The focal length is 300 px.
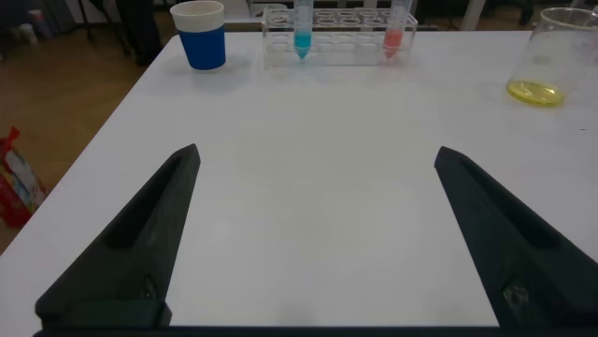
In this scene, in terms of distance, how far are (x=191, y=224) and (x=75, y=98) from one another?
79.94 inches

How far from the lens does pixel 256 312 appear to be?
0.718ft

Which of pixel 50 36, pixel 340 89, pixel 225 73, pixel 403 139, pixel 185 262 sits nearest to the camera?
pixel 185 262

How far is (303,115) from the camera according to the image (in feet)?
1.31

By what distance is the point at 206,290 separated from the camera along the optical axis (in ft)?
0.76

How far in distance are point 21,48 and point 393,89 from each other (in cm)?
310.6

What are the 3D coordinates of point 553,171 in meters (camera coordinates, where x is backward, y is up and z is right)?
(-0.324, -0.005, 0.282)

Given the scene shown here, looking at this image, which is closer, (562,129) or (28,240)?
(28,240)

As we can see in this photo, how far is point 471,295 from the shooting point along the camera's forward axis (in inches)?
8.96

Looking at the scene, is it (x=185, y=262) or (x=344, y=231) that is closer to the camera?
(x=185, y=262)

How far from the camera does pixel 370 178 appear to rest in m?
0.32

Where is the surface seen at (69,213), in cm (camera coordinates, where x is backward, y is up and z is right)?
(-28.2, -4.4, -21.2)

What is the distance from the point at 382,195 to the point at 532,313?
0.697 feet

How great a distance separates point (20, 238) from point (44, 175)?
4.552ft

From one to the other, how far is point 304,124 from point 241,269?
8.01 inches

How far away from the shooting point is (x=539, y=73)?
387mm

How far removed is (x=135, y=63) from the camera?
216.3 centimetres

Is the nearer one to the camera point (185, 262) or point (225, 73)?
point (185, 262)

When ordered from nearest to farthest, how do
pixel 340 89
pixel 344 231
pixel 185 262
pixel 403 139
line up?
pixel 185 262 < pixel 344 231 < pixel 403 139 < pixel 340 89

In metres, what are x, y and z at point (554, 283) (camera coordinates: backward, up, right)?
(-0.081, -0.031, 0.070)

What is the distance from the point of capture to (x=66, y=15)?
8.509 feet

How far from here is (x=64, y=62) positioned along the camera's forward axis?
7.150 ft

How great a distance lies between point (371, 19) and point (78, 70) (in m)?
2.33
